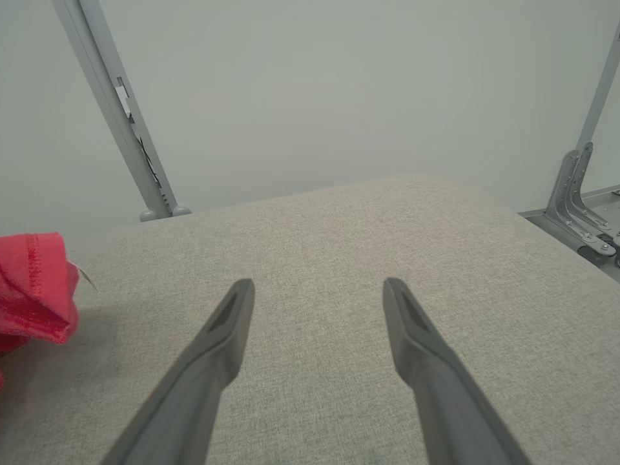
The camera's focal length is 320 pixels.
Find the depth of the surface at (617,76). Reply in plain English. It's about 692 millimeters away.
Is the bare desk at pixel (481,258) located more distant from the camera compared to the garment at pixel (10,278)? Yep
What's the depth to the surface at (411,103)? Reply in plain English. Depth: 699 millimeters.
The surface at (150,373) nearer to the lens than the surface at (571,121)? Yep
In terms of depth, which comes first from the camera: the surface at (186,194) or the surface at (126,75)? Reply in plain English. The nearer one is the surface at (126,75).
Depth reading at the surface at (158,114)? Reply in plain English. Its depth is about 636 millimeters.
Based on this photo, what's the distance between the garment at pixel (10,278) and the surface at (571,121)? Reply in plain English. Roughly 1038 millimeters.
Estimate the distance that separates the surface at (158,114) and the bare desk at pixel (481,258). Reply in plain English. approx 626 millimeters
